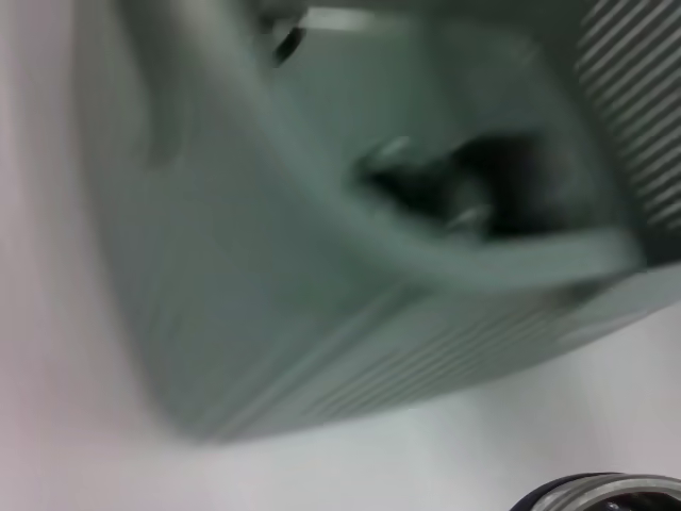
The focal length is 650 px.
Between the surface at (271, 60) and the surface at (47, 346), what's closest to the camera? The nearer one is the surface at (47, 346).
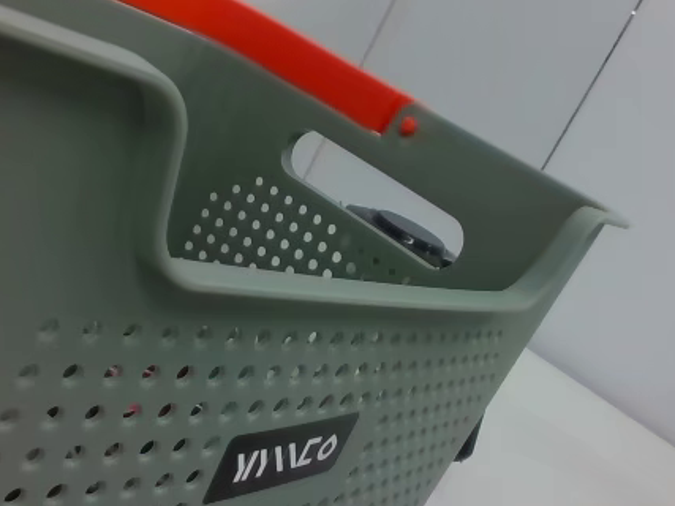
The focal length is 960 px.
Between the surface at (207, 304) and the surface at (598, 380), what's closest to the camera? The nearer one is the surface at (207, 304).
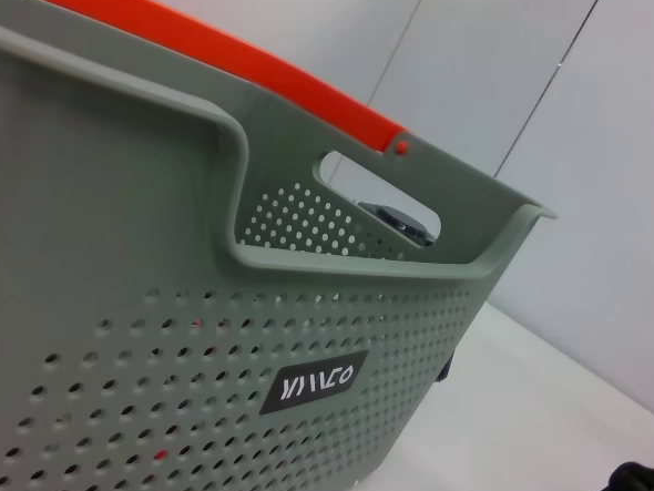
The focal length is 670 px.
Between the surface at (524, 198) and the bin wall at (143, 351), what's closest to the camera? The nearer one is the bin wall at (143, 351).
